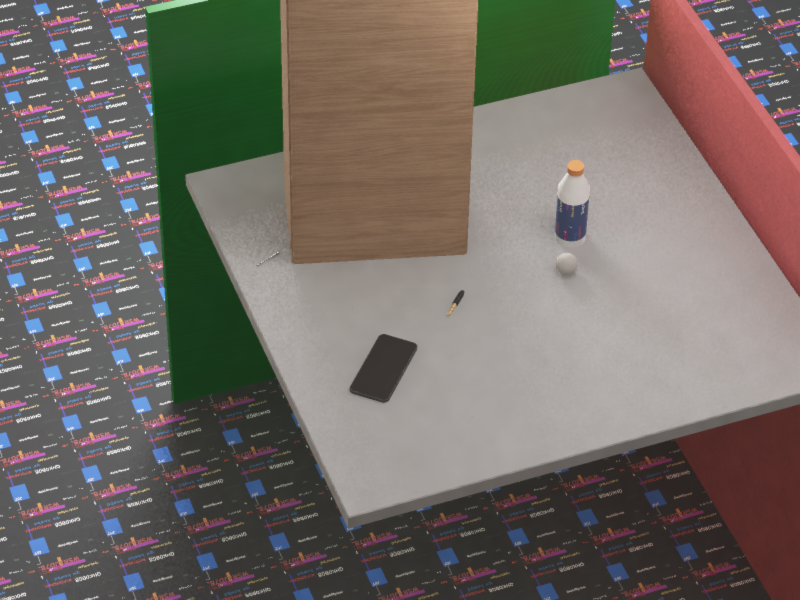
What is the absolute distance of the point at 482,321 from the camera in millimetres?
4654

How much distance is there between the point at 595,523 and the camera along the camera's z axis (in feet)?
17.56

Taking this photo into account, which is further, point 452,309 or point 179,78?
point 179,78

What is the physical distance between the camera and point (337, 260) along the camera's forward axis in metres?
4.75

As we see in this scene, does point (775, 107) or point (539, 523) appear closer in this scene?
point (539, 523)

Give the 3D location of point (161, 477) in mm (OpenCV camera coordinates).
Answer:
(-490, 365, 5424)

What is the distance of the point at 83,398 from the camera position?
5579 mm

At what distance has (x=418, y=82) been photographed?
14.701 feet

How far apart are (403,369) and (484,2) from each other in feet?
2.98

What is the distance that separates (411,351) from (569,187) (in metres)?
0.42

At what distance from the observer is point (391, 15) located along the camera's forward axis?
172.21 inches

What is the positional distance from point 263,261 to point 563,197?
55.1cm

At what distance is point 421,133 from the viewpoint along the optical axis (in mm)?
4562

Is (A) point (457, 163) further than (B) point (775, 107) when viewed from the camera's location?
No

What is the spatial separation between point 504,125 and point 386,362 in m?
0.68

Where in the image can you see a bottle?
(572,206)

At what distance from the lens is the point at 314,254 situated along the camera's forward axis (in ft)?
15.55

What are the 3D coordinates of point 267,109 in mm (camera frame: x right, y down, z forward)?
(-256, -369, 5103)
